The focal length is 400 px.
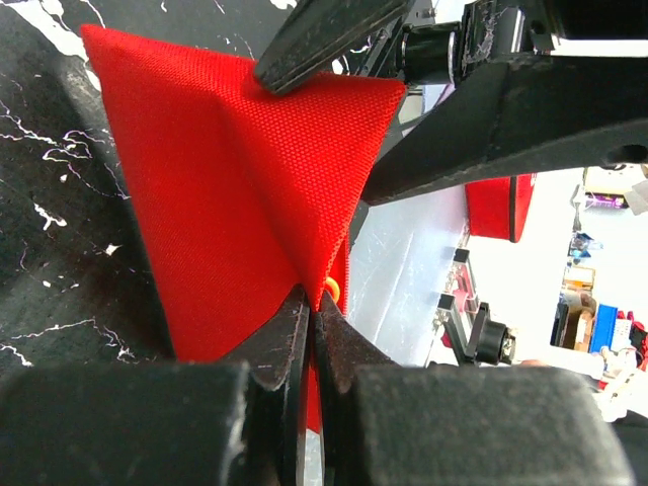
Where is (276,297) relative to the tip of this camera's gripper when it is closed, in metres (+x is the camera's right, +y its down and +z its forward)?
(-0.013, 0.001, 0.002)

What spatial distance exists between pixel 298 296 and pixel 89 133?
0.140m

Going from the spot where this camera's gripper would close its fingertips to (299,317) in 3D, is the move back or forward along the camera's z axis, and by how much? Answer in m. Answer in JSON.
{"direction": "back", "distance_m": 0.039}

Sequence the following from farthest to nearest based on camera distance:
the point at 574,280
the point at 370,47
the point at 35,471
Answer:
the point at 574,280 > the point at 370,47 > the point at 35,471

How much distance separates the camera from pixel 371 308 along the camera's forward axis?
0.505 meters

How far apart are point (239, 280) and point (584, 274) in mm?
2785

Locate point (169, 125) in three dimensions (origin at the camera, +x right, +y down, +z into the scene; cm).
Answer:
(-5.2, -4.3, 14.0)

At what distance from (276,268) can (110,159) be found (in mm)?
119

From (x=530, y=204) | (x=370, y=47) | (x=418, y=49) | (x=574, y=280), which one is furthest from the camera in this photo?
(x=574, y=280)

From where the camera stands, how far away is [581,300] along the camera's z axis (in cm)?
231.1

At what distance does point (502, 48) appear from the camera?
1.191 feet

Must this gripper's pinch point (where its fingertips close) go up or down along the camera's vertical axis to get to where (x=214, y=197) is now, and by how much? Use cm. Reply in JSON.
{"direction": "up", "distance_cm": 3.6}

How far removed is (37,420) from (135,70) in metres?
0.140

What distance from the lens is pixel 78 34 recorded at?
18.0 cm

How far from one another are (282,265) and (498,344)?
0.961 meters

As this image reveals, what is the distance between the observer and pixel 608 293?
227.5cm

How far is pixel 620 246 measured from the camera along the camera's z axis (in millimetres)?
2421

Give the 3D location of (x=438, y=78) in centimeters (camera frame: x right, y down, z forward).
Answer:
(13.4, -18.3, 43.3)

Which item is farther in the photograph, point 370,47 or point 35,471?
point 370,47

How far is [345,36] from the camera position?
98mm

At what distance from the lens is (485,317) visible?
1.001 meters

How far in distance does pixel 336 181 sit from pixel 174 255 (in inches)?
3.55

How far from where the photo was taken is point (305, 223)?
0.371 feet

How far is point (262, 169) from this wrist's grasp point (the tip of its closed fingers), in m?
0.054

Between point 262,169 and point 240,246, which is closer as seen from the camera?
point 262,169

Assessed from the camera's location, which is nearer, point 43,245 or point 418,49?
point 43,245

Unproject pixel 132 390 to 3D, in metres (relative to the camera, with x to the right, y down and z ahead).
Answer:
(-0.015, 0.012, 0.033)
